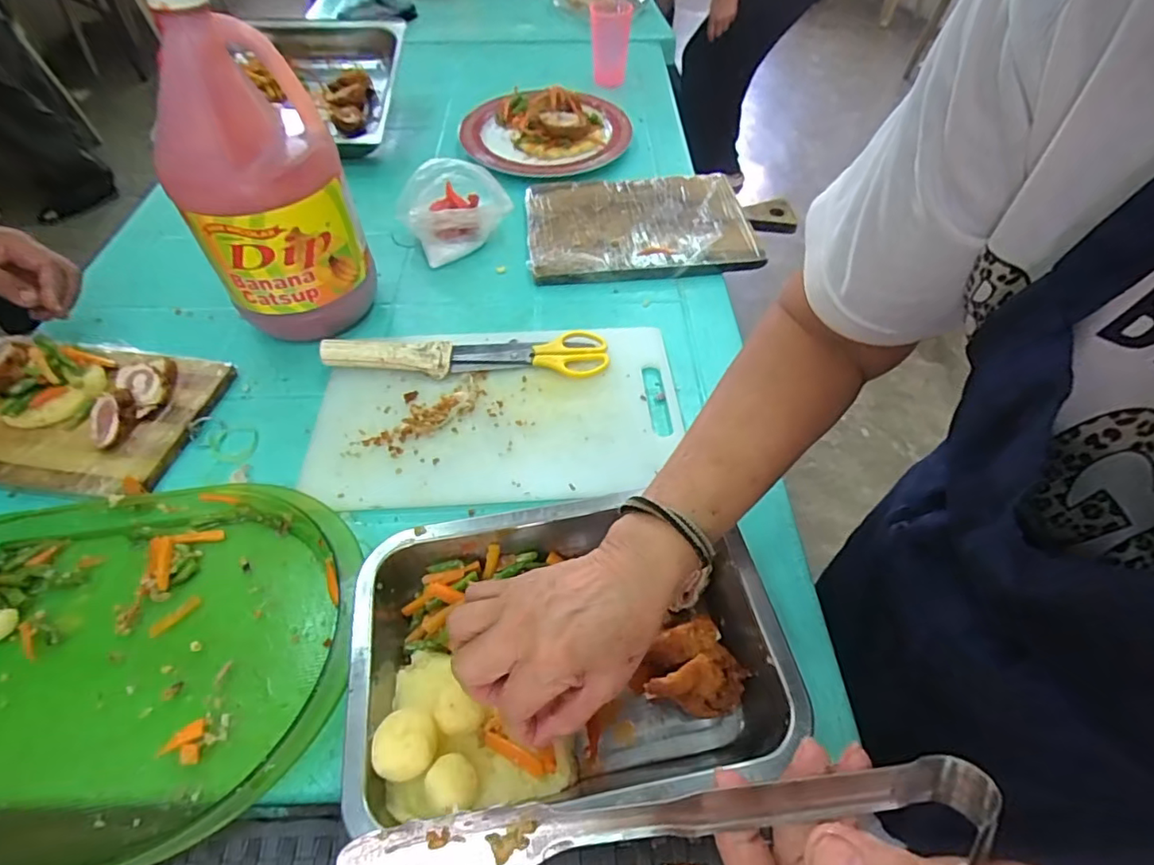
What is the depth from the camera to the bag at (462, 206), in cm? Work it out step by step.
Edge pixels: (409, 230), (496, 179)
True size across the view ≈ 12.2 cm
Size in pixels = √((496 - 409)² + (230 - 179)²) = 101 px
Focal length ≈ 560 px
Depth = focal length · true size / size in pixels = 560 · 12.2 / 101 = 67.6 cm
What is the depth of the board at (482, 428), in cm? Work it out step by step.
Edge pixels: (301, 469), (682, 416)
True size across the view ≈ 35.8 cm
Size in pixels = √((682 - 301)² + (469 - 416)²) = 385 px
Depth = focal length · true size / size in pixels = 560 · 35.8 / 385 = 52.1 cm
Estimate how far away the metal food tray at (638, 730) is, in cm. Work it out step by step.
Edge pixels: (346, 693), (808, 693)
True size across the view ≈ 29.9 cm
Size in pixels = 808 - 346 = 462 px
Depth = focal length · true size / size in pixels = 560 · 29.9 / 462 = 36.2 cm
